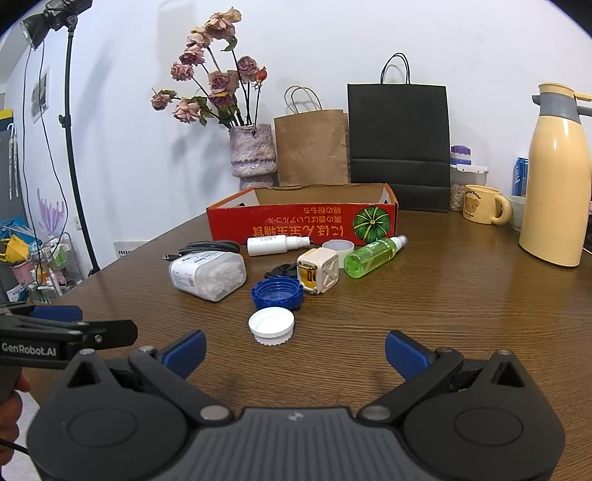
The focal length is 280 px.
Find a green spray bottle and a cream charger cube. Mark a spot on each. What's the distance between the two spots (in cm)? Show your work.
Green spray bottle: at (373, 255), depth ≈ 33.6 cm
Cream charger cube: at (320, 269), depth ≈ 29.5 cm
Gap in the image plane ≈ 7.4 cm
Depth gap = 33.6 − 29.5 = 4.1 cm
Straight-line distance = √(gap in the image plane² + depth gap²) = √(7.4² + 4.1²) = 8.5 cm
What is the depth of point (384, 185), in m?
0.58
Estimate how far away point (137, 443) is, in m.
0.04
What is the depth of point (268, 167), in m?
0.73
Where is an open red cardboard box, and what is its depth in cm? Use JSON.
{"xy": [299, 222], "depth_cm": 44.1}
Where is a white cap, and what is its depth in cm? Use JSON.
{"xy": [271, 326], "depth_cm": 23.8}
